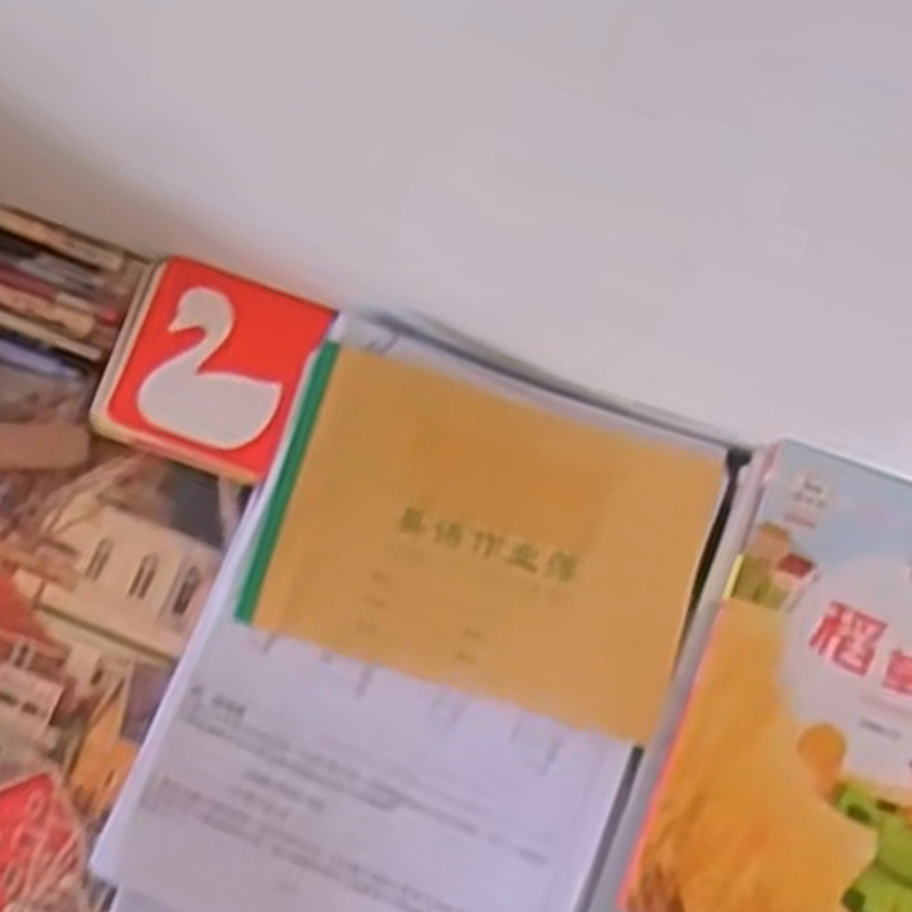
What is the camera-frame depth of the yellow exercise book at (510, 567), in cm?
67.6
